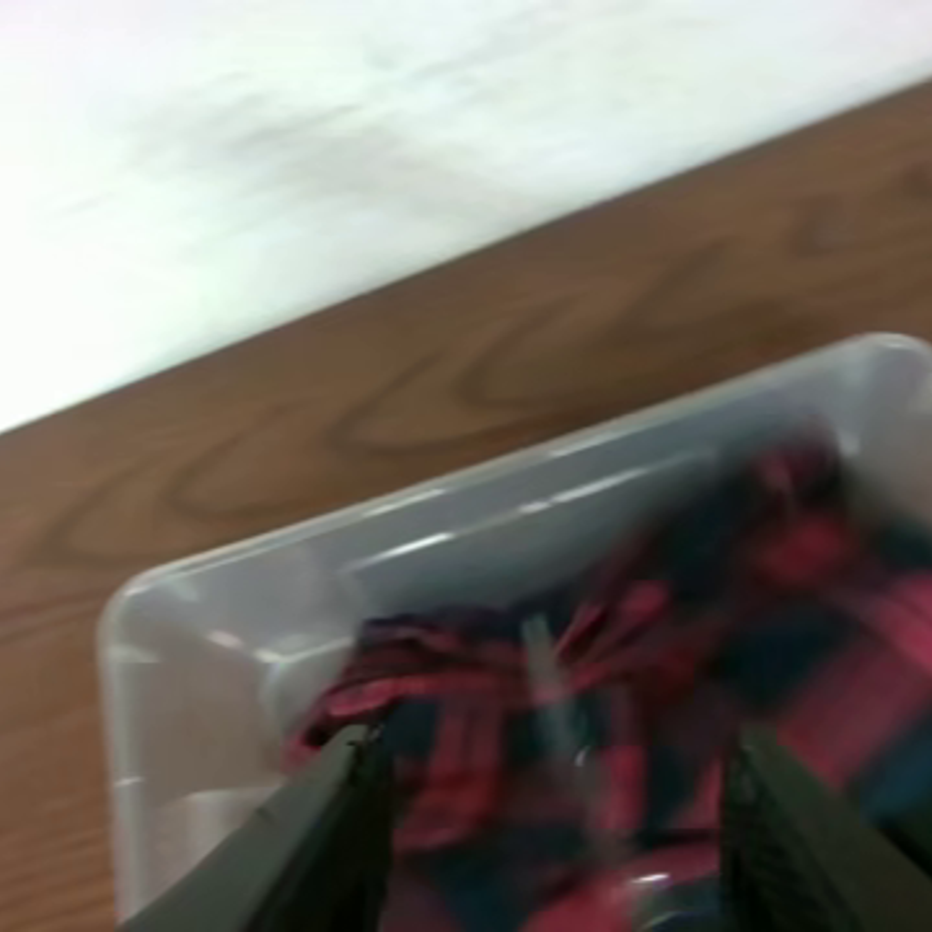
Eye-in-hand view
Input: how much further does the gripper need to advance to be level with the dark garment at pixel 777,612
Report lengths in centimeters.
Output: 21.5 centimeters
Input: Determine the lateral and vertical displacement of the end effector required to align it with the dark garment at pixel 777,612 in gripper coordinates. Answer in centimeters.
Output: 10.1 centimeters to the right; 13.4 centimeters down
